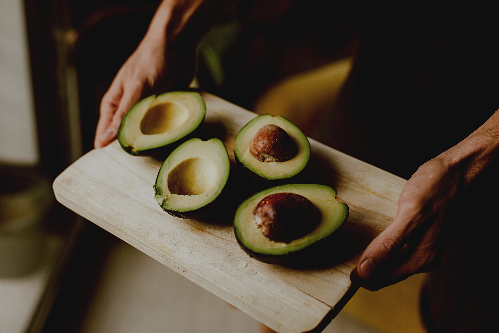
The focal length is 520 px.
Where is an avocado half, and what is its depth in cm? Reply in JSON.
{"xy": [300, 244], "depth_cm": 41.6}
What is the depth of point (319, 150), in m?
0.54
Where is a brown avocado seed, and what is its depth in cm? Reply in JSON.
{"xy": [285, 216], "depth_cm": 41.3}
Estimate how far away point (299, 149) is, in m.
0.49
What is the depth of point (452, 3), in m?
0.52
